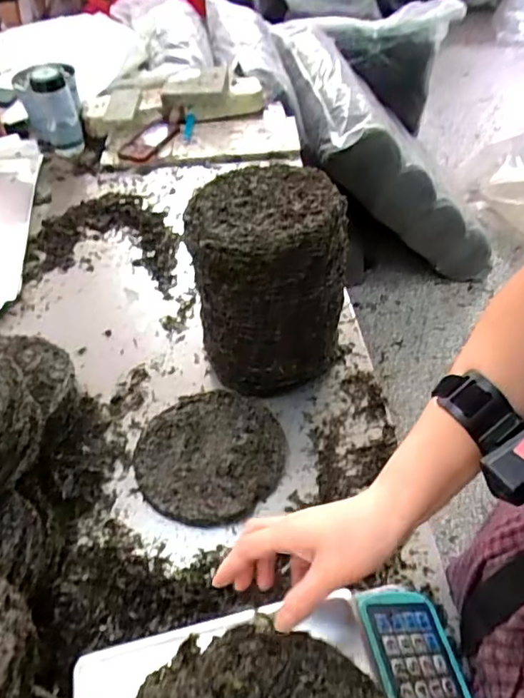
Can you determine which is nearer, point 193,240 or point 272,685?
point 272,685

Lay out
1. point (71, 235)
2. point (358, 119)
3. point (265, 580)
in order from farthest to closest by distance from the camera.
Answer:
point (358, 119), point (71, 235), point (265, 580)

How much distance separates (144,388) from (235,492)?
0.230 metres

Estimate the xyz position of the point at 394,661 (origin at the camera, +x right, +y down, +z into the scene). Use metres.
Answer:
(0.110, 0.261, 0.467)

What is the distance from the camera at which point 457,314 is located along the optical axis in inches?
77.27

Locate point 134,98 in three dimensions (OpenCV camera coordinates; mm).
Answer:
(-302, -595, 1329)

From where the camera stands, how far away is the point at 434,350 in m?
1.836

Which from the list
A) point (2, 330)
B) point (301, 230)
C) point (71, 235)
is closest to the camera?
point (301, 230)

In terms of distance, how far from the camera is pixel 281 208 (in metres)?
0.696

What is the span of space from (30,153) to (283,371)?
3.013ft

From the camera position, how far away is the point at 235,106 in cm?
137.5

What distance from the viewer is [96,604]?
0.626 m

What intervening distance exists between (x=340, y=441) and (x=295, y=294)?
8.58 inches

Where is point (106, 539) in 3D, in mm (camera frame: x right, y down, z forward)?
(-194, 237, 698)

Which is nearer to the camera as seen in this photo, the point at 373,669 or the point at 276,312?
the point at 373,669

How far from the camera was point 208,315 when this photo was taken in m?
0.769

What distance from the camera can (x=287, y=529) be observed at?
40.6cm

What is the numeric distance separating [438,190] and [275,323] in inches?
51.14

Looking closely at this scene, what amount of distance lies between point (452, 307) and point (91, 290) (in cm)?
139.5

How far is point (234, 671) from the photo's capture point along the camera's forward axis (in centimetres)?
39.7

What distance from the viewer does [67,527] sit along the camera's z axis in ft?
2.291

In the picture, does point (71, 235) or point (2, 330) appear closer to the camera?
point (2, 330)

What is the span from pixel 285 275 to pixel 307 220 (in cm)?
6.9
